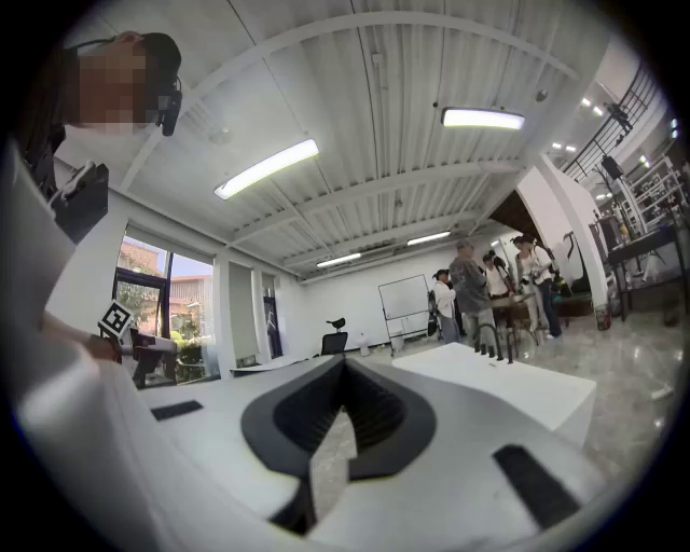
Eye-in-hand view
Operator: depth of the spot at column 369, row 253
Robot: 4.597 meters from the camera.
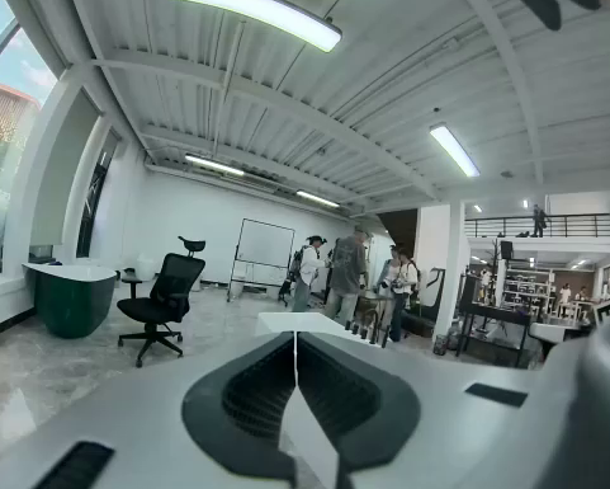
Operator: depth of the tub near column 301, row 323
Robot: 1.714 meters from the camera.
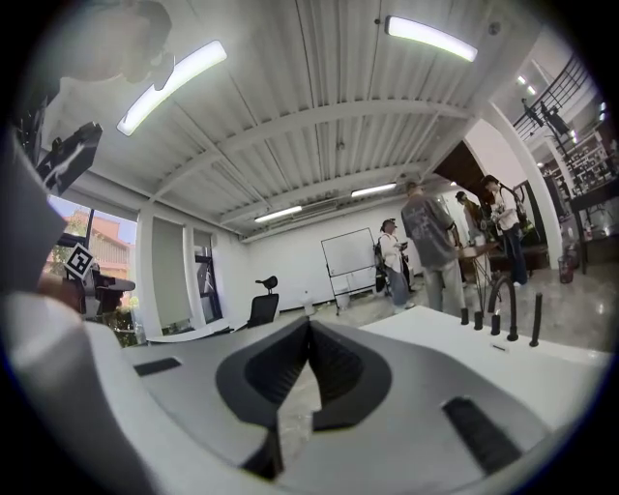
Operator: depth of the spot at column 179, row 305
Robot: 1.961 meters from the camera.
